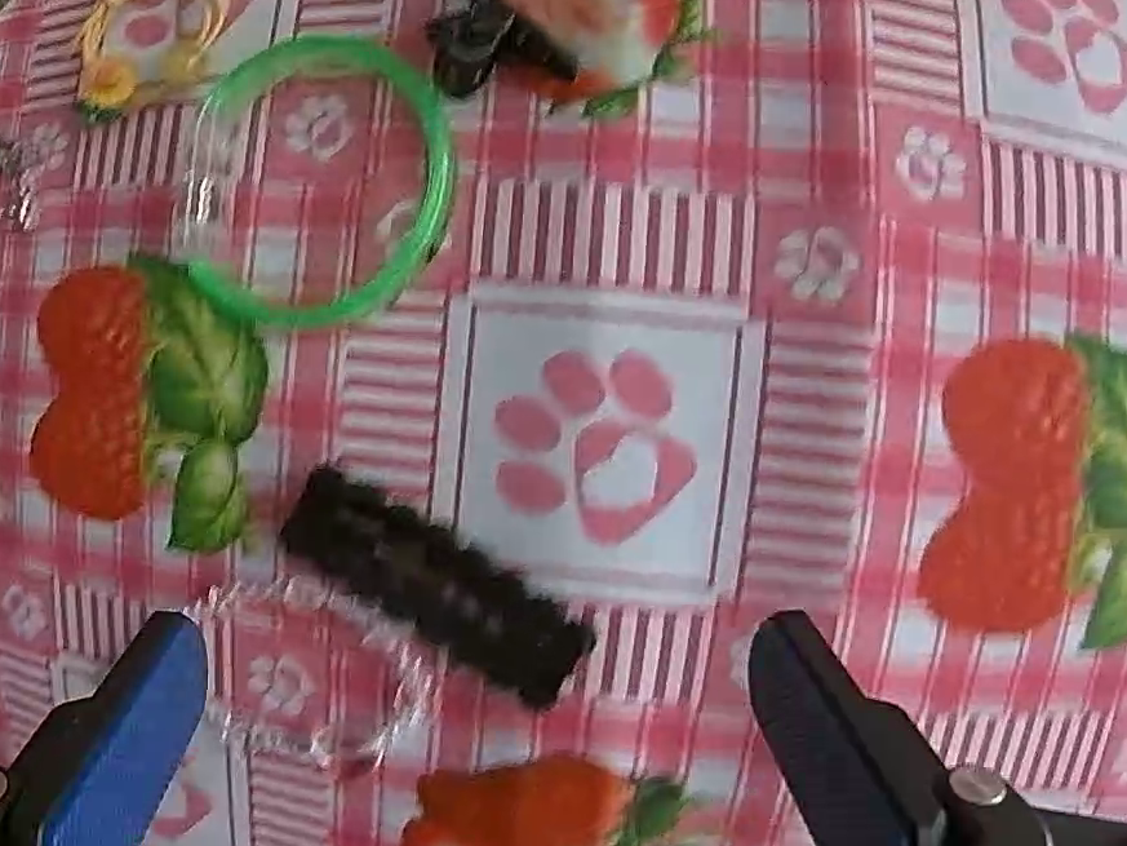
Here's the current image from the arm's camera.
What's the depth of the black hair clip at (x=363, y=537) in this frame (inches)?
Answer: I'd say 7.7 in.
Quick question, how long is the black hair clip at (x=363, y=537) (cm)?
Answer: Approximately 7.9 cm.
